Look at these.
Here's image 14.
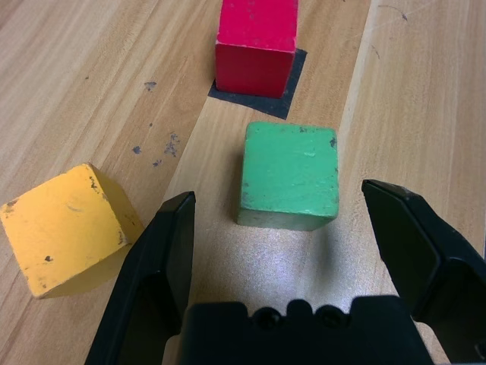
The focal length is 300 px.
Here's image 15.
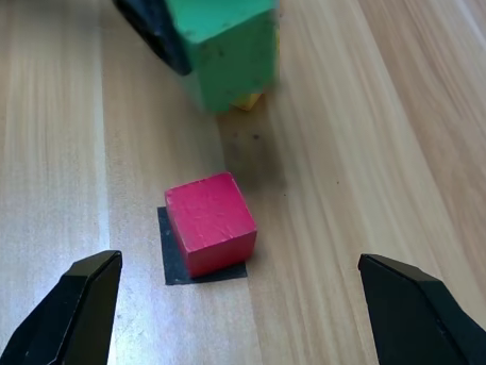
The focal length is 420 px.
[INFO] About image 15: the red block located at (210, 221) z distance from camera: 0.224 meters
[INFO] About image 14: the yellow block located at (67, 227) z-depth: 0.115 meters
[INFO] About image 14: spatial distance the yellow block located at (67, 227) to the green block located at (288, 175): 0.090 meters
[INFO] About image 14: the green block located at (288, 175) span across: 0.041 meters
